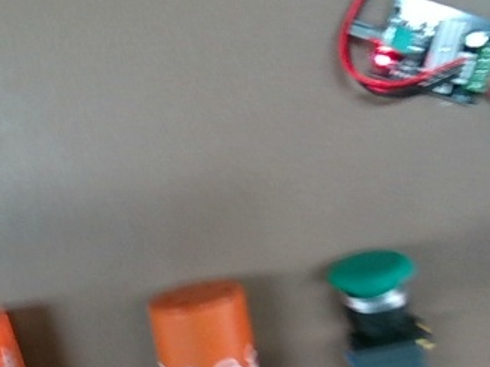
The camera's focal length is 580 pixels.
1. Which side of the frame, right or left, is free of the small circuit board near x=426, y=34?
Left
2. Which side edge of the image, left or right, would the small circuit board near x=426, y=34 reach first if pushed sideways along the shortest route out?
Right
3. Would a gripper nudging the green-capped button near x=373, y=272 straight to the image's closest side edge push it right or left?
Right
